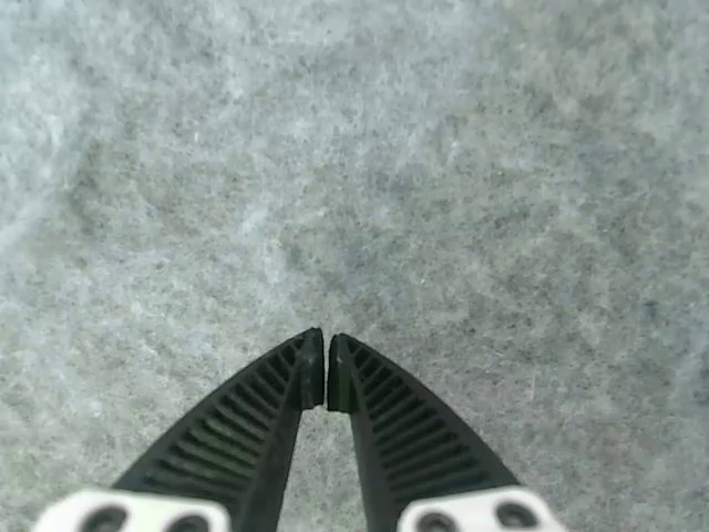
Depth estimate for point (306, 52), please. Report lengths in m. I'd estimate 0.119 m.
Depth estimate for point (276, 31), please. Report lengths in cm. Estimated at 11.8 cm.
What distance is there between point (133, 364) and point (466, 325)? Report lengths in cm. Straight line: 8.9 cm.
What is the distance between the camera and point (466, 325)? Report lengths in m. Estimated at 0.132 m.
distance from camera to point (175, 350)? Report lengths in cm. Roughly 13.2 cm from the viewpoint.
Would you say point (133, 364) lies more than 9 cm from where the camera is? yes
